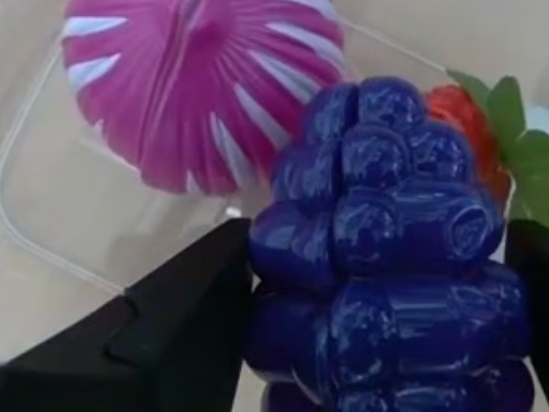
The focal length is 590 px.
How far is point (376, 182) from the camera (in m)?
0.089
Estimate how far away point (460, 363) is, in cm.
8.0
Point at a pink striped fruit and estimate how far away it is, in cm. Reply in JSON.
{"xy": [202, 44], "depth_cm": 10.2}
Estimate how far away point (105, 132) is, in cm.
10.7
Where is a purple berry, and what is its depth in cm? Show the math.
Pixel: (385, 270)
Opposite edges: (255, 274), (516, 274)
Size in the image = 516 - 255 = 261 px
Physical size ≈ 3.9 cm
Distance from the camera = focal length * physical size / size in the image = 590 * 3.9 / 261 = 8.8 cm
